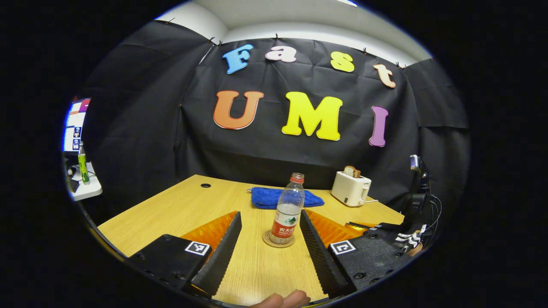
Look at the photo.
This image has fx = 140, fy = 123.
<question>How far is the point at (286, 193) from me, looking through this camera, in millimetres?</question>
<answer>about 273 millimetres</answer>
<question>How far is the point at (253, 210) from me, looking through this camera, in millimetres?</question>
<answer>about 457 millimetres</answer>
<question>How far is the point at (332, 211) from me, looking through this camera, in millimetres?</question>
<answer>about 489 millimetres</answer>
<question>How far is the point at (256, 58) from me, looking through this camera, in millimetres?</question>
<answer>about 699 millimetres</answer>
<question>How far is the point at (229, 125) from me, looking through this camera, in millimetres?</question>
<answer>about 721 millimetres</answer>
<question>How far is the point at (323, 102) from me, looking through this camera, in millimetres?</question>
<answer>about 678 millimetres</answer>
